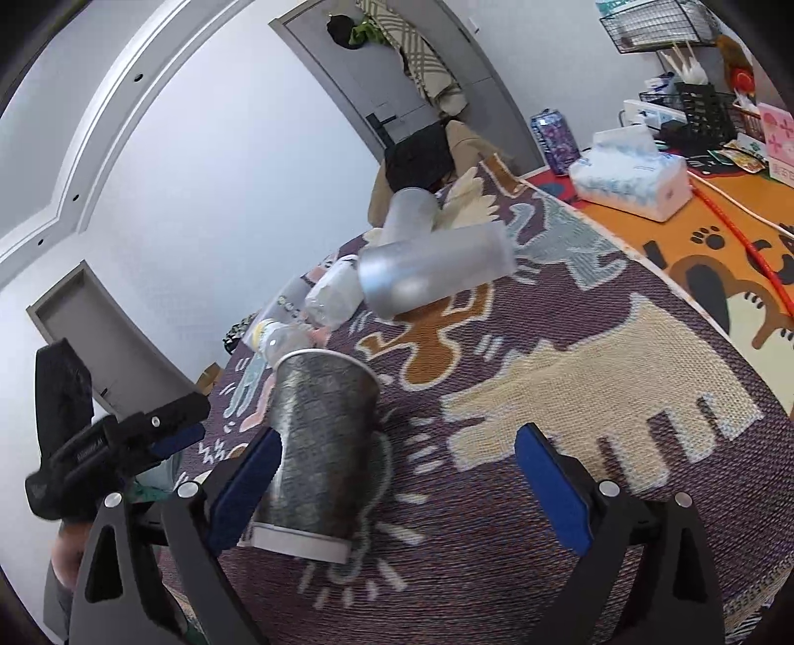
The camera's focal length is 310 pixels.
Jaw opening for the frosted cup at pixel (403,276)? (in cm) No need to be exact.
7
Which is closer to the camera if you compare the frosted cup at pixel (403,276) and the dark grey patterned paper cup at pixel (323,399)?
dark grey patterned paper cup
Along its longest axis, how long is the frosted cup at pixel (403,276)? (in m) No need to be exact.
0.15
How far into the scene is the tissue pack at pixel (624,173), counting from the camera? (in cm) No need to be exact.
22
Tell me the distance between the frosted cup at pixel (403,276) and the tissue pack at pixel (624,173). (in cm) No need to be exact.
27
